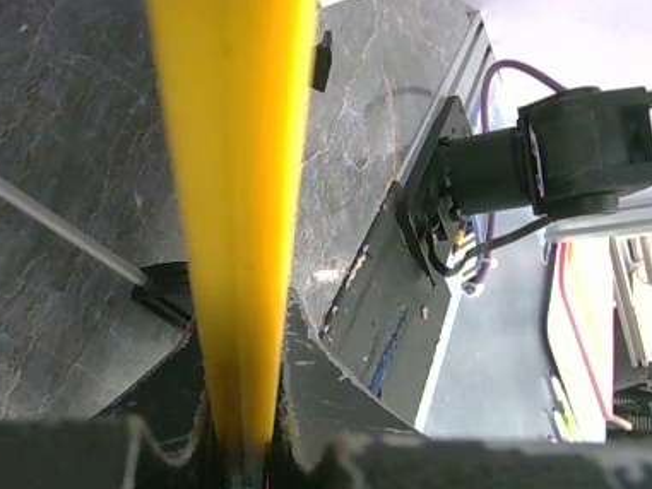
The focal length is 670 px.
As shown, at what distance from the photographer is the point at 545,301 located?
2.754 ft

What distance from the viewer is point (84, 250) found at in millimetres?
225

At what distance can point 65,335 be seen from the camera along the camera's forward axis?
214 mm

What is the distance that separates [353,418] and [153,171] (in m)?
0.200

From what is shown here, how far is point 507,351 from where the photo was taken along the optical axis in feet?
2.188

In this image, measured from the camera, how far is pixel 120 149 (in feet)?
0.809

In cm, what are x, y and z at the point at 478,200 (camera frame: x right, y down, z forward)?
(11.5, -3.4, 52.4)

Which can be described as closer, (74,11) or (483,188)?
(74,11)

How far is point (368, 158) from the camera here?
0.449 meters

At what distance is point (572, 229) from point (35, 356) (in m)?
0.801

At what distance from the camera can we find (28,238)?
0.674ft

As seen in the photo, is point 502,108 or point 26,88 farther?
point 502,108

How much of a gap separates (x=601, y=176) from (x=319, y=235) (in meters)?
0.207

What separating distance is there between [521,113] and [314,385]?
0.452 meters

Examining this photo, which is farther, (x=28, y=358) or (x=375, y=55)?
(x=375, y=55)

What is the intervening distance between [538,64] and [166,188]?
667mm

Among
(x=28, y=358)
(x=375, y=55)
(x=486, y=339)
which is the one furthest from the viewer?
(x=486, y=339)

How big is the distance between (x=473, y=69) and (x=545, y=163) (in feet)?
0.866

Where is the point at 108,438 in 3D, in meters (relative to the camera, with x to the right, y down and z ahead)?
(-0.011, 0.010, 0.034)

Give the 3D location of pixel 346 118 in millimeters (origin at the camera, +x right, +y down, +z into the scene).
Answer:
(12, -80, 427)

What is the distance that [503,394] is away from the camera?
25.21 inches

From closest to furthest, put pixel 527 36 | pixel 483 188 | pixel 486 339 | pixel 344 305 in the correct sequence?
pixel 344 305, pixel 483 188, pixel 486 339, pixel 527 36

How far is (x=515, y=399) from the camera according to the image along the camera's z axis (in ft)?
2.206
